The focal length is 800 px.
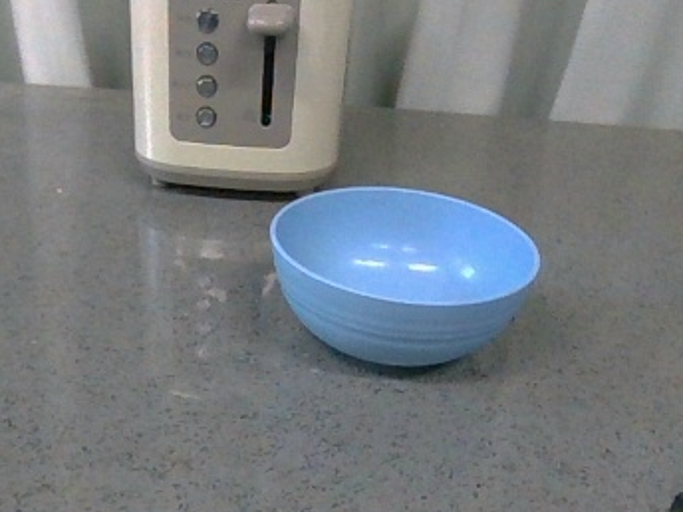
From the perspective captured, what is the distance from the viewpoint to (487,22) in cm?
80.1

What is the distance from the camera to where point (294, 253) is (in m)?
0.43

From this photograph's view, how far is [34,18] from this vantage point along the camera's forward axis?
0.80 metres

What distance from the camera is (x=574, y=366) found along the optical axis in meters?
0.42

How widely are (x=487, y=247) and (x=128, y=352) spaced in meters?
0.20

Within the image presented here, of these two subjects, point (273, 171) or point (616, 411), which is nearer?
point (616, 411)

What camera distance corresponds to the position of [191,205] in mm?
567

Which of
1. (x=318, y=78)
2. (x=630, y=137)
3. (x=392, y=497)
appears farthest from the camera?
(x=630, y=137)

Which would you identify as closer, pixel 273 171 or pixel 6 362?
pixel 6 362

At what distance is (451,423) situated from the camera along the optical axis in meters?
0.36

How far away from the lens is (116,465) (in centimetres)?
31.1

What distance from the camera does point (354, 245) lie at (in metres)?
0.46

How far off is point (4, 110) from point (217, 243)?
358mm

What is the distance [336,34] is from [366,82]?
0.30m

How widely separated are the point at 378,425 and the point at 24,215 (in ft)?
1.02

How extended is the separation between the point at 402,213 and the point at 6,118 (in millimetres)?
445

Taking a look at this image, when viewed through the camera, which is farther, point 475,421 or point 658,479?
point 475,421

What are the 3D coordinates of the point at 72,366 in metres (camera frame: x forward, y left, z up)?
(0.371, 0.131, -0.053)

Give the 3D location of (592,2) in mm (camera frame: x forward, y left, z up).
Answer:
(793, -229, 230)

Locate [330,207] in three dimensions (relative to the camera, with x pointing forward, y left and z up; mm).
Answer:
(454, 7, 26)

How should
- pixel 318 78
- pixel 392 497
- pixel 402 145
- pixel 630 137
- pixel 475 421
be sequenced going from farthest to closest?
pixel 630 137
pixel 402 145
pixel 318 78
pixel 475 421
pixel 392 497

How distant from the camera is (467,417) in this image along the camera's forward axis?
14.44 inches

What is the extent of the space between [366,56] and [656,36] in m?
0.28
